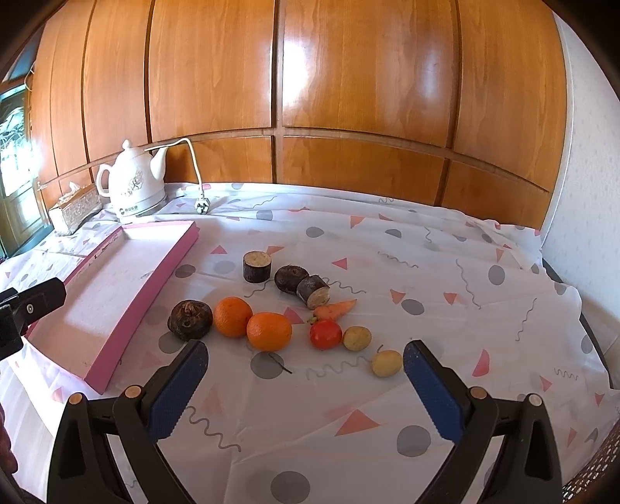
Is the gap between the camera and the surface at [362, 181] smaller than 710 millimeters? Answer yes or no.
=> yes
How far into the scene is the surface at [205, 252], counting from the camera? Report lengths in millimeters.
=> 338
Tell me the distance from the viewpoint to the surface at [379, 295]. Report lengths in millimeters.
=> 284
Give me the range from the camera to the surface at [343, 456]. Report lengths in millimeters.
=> 133
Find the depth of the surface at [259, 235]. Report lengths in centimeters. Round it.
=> 38
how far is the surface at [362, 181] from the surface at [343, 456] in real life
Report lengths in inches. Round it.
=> 20
